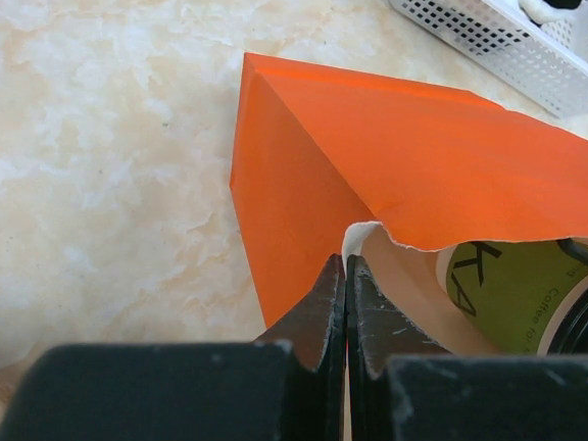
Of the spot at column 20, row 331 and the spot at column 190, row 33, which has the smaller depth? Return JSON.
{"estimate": "spot at column 20, row 331"}

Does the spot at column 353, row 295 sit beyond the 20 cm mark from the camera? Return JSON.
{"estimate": false}

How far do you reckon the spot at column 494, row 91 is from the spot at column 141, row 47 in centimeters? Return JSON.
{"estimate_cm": 39.3}

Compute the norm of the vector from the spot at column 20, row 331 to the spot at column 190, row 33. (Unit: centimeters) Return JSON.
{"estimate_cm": 27.6}

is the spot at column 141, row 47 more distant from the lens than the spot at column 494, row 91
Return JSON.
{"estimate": false}

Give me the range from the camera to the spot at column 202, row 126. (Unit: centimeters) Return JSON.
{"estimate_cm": 39.0}

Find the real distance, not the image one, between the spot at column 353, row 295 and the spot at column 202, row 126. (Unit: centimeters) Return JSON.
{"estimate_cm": 31.3}

